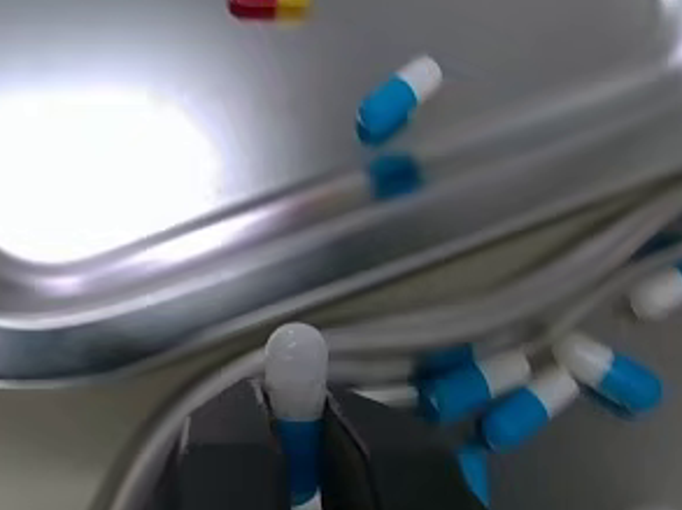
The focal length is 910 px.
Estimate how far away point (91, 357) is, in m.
0.149
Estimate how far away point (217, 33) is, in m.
0.194
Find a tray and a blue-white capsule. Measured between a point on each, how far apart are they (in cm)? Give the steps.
Tray: pixel (47, 168), depth ≈ 18.5 cm
Blue-white capsule: pixel (389, 108), depth ≈ 18.2 cm
Difference across the image ≈ 7.0 cm
Depth difference = 18.5 - 18.2 = 0.3 cm
Distance = √(difference across the image² + depth difference²) = √(7.0² + 0.3²) = 7.0 cm
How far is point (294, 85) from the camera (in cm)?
19.1
